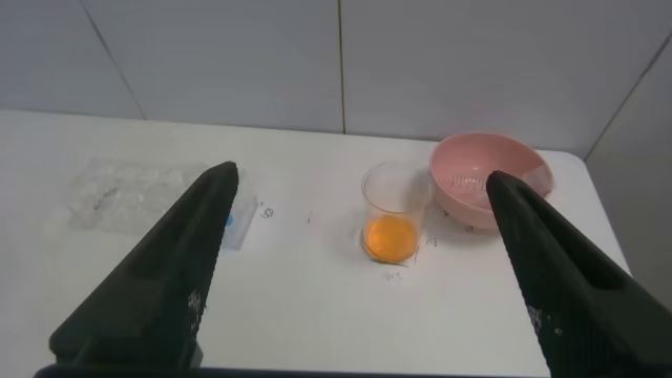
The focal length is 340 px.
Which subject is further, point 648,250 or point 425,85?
point 648,250

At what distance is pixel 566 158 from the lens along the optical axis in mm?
535

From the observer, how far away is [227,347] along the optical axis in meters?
0.375

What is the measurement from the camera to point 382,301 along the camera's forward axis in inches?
15.67

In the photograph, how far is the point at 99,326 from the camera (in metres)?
0.063

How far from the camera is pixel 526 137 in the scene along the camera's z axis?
541mm

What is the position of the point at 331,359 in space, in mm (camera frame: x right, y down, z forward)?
(-3, 177, 360)

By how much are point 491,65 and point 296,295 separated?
0.404m

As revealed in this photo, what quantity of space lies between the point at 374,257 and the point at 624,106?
1.358ft

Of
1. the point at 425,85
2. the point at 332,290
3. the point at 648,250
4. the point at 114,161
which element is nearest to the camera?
the point at 332,290

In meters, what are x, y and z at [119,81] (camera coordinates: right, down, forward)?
(-0.392, -0.204, 0.618)

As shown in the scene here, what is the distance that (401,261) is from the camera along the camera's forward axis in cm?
43.0

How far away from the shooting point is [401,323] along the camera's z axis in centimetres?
38.0

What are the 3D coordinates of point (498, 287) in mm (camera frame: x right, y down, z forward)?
(195, 112, 401)

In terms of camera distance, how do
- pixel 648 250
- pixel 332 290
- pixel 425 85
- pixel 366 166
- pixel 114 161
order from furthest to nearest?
pixel 648 250, pixel 114 161, pixel 366 166, pixel 425 85, pixel 332 290

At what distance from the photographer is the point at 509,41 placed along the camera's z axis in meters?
0.441

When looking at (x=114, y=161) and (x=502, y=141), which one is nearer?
(x=502, y=141)

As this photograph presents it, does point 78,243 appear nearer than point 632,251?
Yes

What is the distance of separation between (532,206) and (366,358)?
31.0cm

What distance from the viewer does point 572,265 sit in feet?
0.270

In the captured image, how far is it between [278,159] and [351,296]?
0.272 meters

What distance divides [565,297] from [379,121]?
0.517 m

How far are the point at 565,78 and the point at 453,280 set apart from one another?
0.321 m
